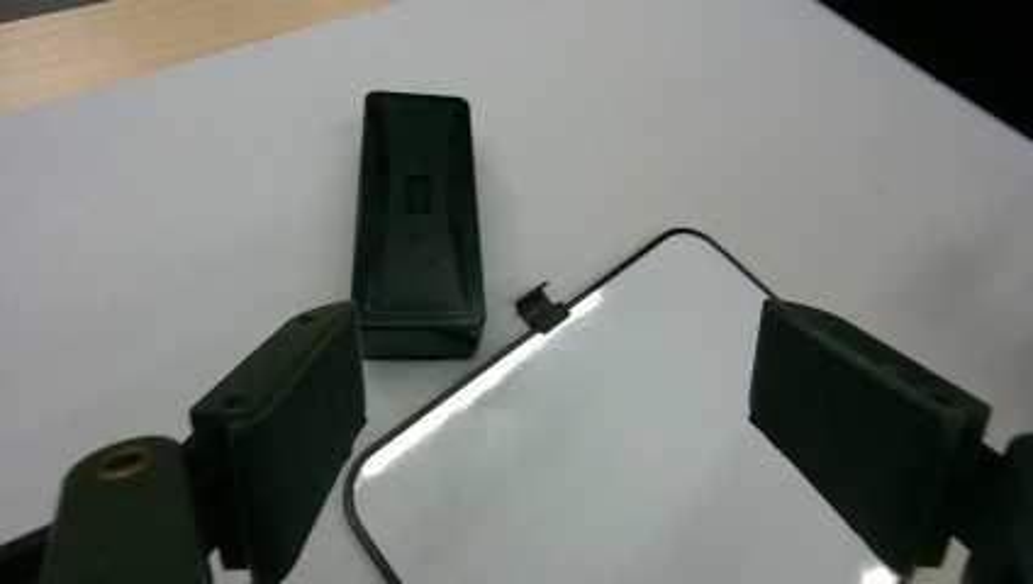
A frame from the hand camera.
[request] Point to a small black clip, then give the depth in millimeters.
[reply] (542,305), 230mm
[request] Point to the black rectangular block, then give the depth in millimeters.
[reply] (415,220), 213mm
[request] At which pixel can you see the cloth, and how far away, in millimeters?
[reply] The camera can't see the cloth from here.
